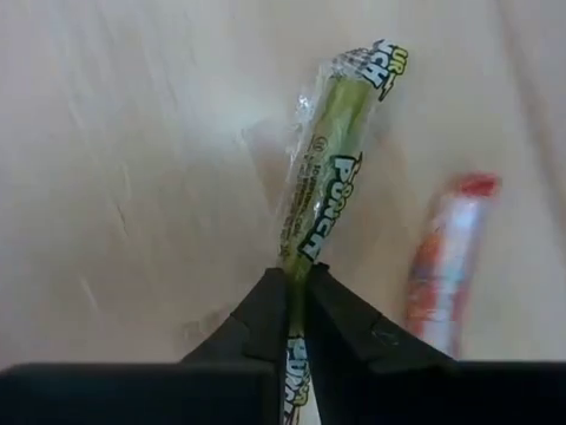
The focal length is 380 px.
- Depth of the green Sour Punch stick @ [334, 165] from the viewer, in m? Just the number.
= 0.10
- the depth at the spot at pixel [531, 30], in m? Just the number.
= 0.13
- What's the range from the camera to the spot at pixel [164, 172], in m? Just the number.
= 0.11
